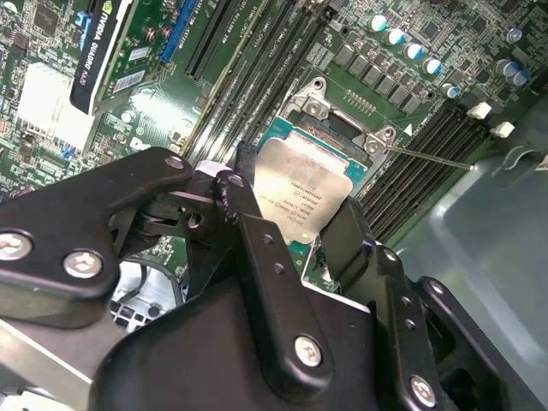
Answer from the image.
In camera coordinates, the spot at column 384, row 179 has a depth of 23.7 cm.
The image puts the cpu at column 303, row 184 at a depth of 14.2 cm.
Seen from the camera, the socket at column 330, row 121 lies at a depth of 21.7 cm.
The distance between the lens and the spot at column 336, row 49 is 19.9 cm.
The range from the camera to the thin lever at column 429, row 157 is 19.4 cm.
